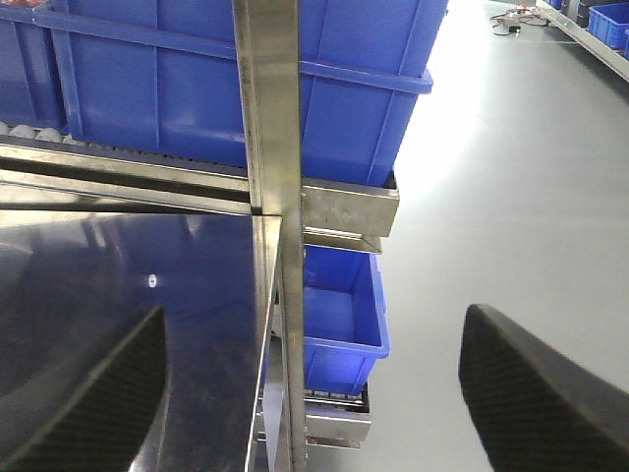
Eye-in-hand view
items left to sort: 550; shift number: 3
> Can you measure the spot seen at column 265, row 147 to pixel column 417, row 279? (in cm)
~121.8 centimetres.
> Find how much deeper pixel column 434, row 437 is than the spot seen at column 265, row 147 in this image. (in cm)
~65.3 centimetres.
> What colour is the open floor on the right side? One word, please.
Grey
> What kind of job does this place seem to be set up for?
Handling or sorting bins
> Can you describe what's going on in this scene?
The view looks down past a metal frame at several blue plastic bins in what seems to be an industrial workspace. A dark, shiny surface sits on the left, and a plain grey floor stretches along the right. Two dark, blurry gripper fingers poke in at the lower edges.
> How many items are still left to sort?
550 items
